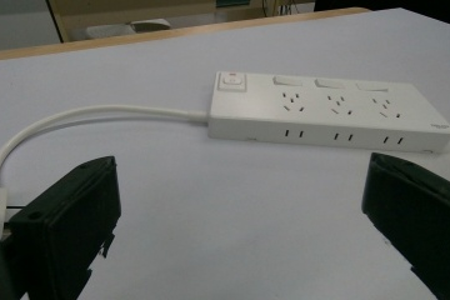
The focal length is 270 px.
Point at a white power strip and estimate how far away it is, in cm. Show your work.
Location: (275, 109)
Endpoints: (211, 104), (446, 120)
Apparent size = sqrt((446 - 211)^2 + (120 - 104)^2) = 236 px
True size ≈ 21.1 cm
Distance from the camera = focal length * true size / apparent size = 270 * 21.1 / 236 = 24.1 cm
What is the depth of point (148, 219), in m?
0.188
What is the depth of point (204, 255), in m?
0.170
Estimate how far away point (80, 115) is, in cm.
27.2
